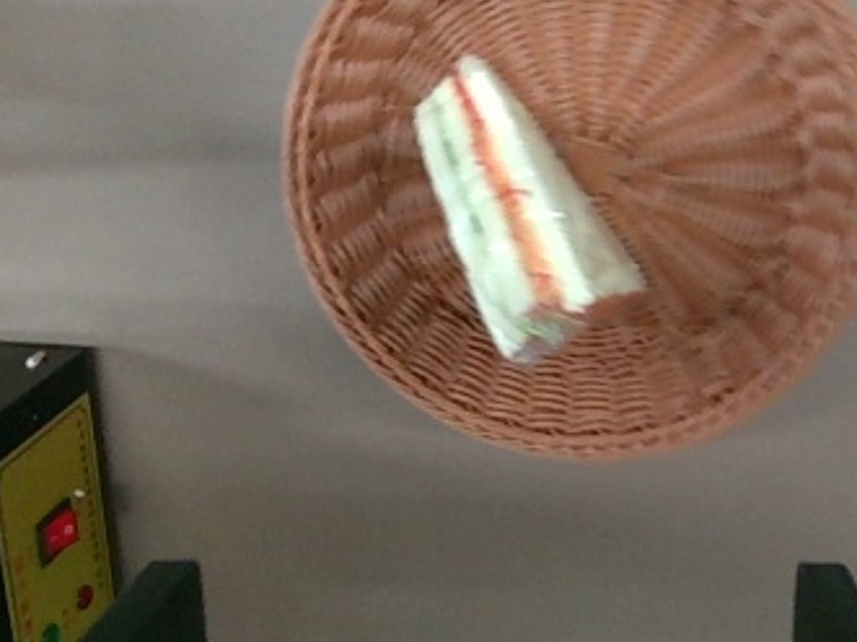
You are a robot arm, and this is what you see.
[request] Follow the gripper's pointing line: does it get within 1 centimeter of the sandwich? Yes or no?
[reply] no
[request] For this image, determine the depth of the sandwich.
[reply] 44.6 centimeters
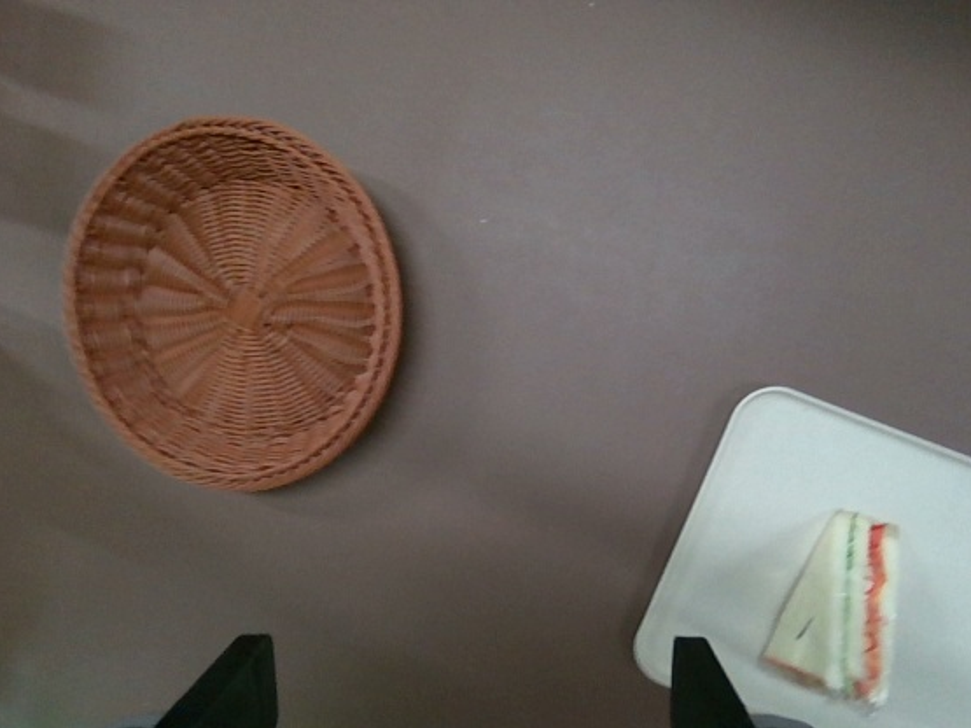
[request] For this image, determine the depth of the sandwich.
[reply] 48.9 centimeters
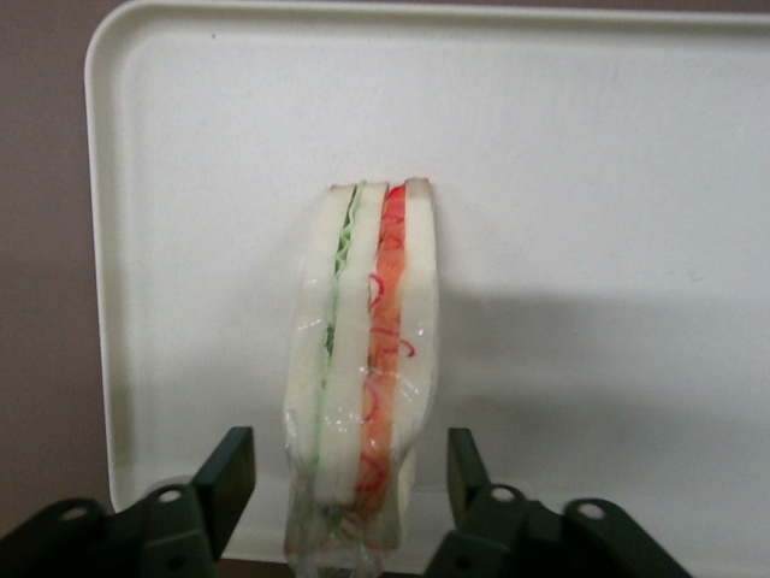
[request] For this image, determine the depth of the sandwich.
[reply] 15.7 centimeters
